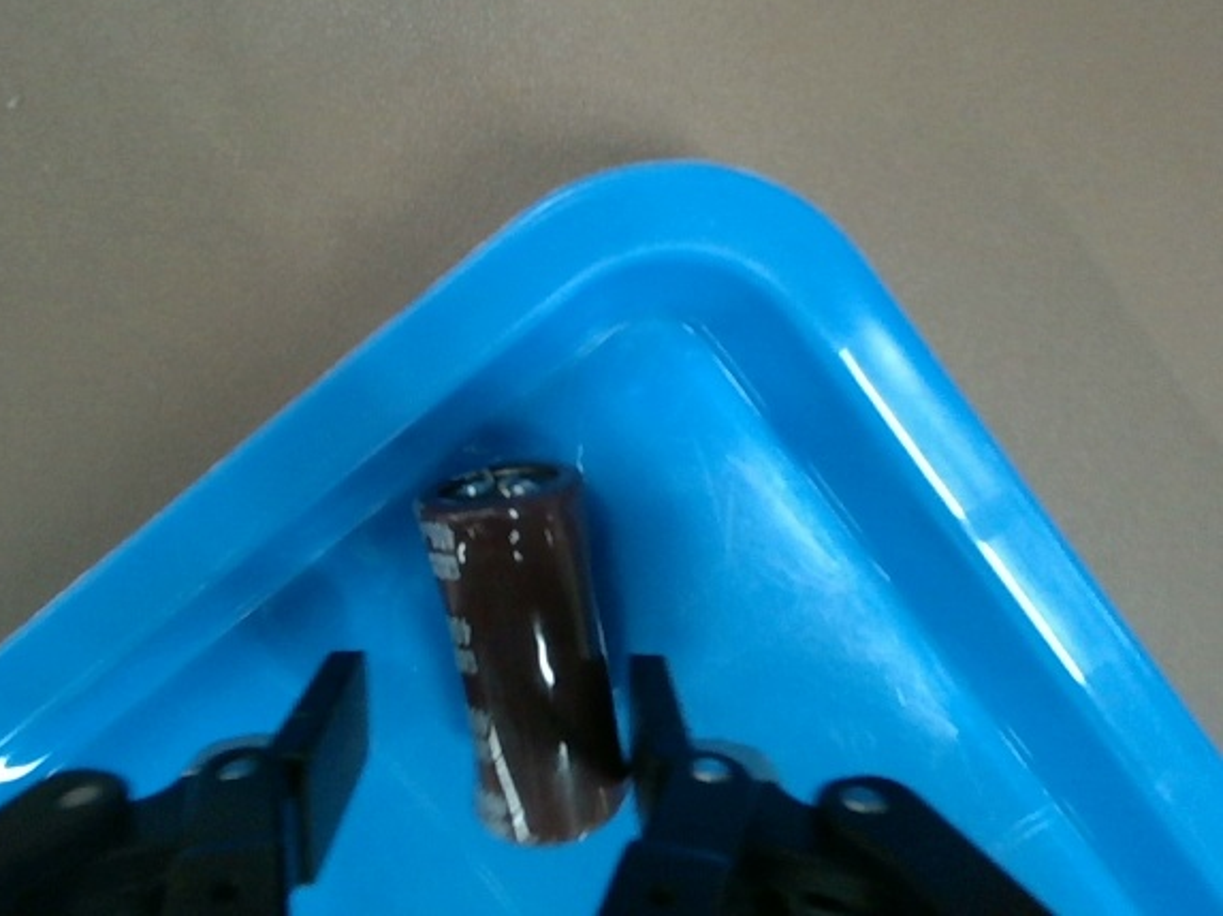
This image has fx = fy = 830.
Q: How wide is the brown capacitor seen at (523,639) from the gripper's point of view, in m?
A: 0.023 m.
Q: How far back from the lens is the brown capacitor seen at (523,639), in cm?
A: 13.3 cm.
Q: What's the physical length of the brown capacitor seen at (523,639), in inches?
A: 2.5 in.
